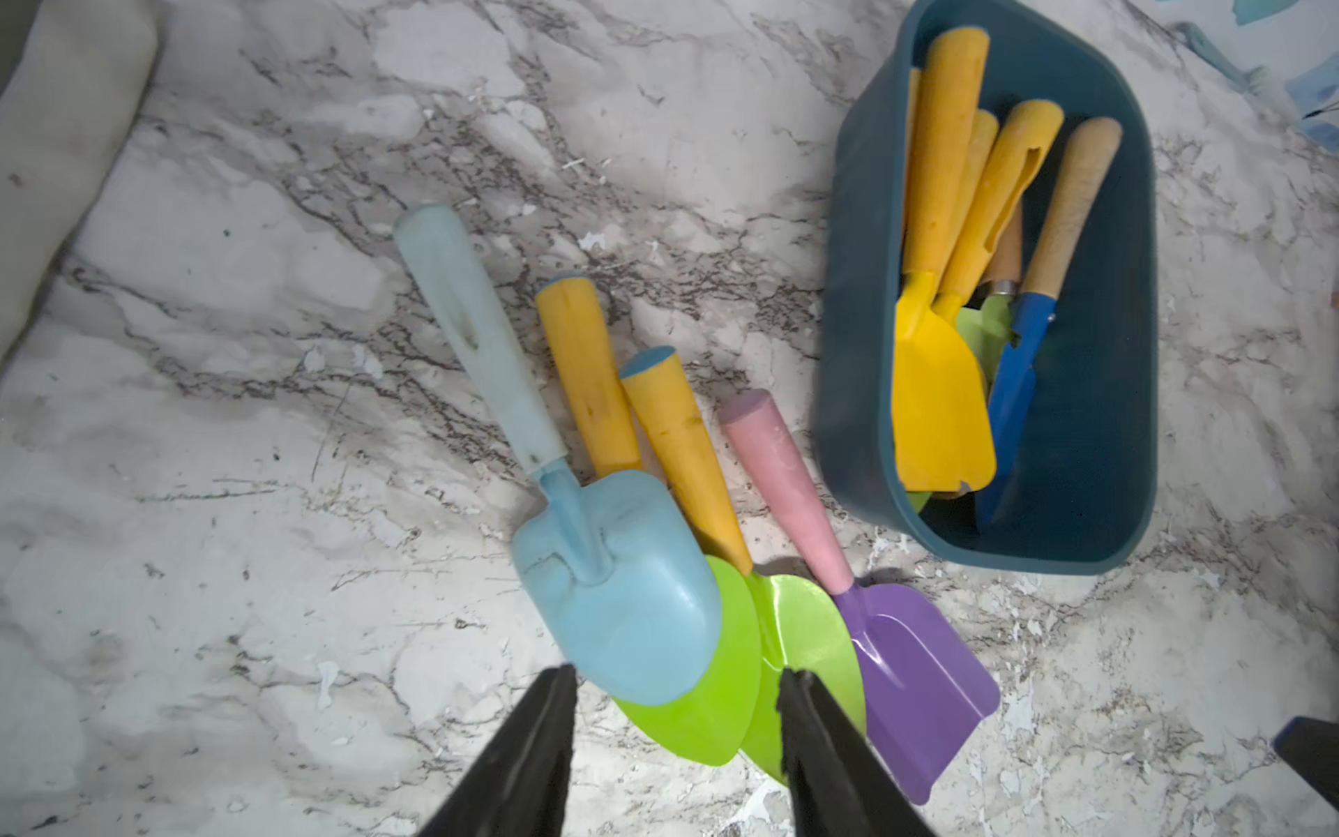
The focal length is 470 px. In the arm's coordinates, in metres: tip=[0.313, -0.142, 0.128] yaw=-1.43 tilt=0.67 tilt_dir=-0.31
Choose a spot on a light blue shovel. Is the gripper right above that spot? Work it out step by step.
Light blue shovel: at (622, 602)
Where the gripper would land: (598, 599)
Error right in the image ≈ 0.009 m
Error up in the image ≈ -0.001 m
Image right, in the arm's axes = (cos(yaw), sin(yaw)) = (cos(-1.43), sin(-1.43)) = (0.140, -0.990)
Image up, in the arm's axes = (-sin(yaw), cos(yaw)) = (0.990, 0.140)
Move = error right × image right + error up × image up = 0.009 × (0.140, -0.990) + (-0.001) × (0.990, 0.140) = (0.000, -0.009) m
Goal = tip + move = (0.313, -0.142) + (0.000, -0.009) = (0.313, -0.151) m
Length of the move = √(0.000² + (-0.009)²) = 0.009 m
Lined up (within 0.02 m)? 0.009 < 0.02, so yes
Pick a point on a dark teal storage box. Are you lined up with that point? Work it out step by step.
Dark teal storage box: at (855, 378)
Where the gripper would land: (598, 599)
Error right in the image ≈ 0.106 m
Error up in the image ≈ 0.083 m
Image right, in the arm's axes = (cos(yaw), sin(yaw)) = (cos(-1.43), sin(-1.43)) = (0.140, -0.990)
Image up, in the arm's axes = (-sin(yaw), cos(yaw)) = (0.990, 0.140)
Move = error right × image right + error up × image up = 0.106 × (0.140, -0.990) + 0.083 × (0.990, 0.140) = (0.097, -0.093) m
Goal = tip + move = (0.313, -0.142) + (0.097, -0.093) = (0.410, -0.235) m
Length of the move = √(0.097² + (-0.093)²) = 0.134 m
Lined up (within 0.02 m)? 0.134 ≥ 0.02, so no
